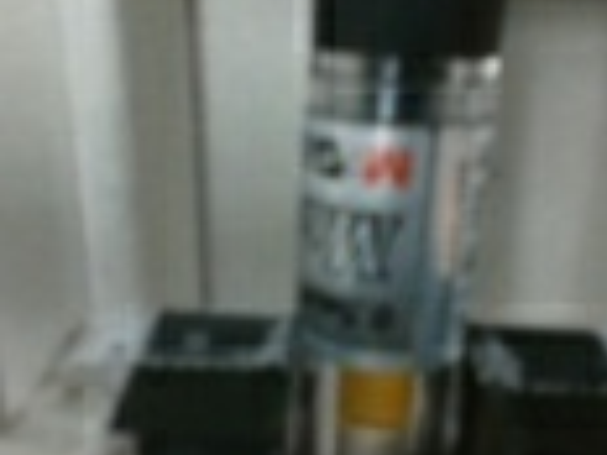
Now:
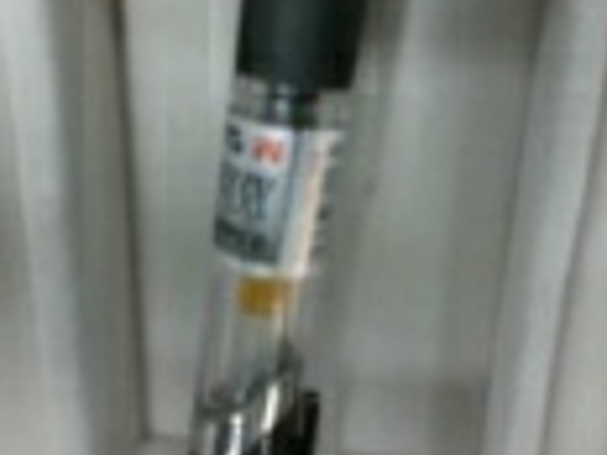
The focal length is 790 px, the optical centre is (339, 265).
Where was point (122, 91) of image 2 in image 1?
[193, 57]
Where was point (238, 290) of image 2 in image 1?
moved
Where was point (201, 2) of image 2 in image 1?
out of view
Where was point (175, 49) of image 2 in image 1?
[254, 7]
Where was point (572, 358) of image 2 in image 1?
out of view
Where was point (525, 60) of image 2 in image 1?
out of view
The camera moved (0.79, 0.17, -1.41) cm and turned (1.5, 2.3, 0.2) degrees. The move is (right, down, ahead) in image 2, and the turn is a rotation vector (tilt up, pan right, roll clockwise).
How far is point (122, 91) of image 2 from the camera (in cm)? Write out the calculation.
Match in image 1: (193, 57)
Lens distortion: small
Without the rotation = (193, 57) rotated by (-1.5, -2.3, -0.2) degrees = (160, 78)
Disparity in x = 160 - 122 = 38 px
Pixels from centre = 160 - 339 = -179 px
Depth = (focal length * move right - pixels from centre * move ahead) / disparity = (790 * 0.79 - (-179) * (-1.41)) / 38 = (624.1 - 252.39) / 38 = 371.71 / 38 = 9.8 cm
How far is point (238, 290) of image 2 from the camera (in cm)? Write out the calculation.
Match in image 1: it moved, so can't triangulate
Depth ≈ 8.2 cm
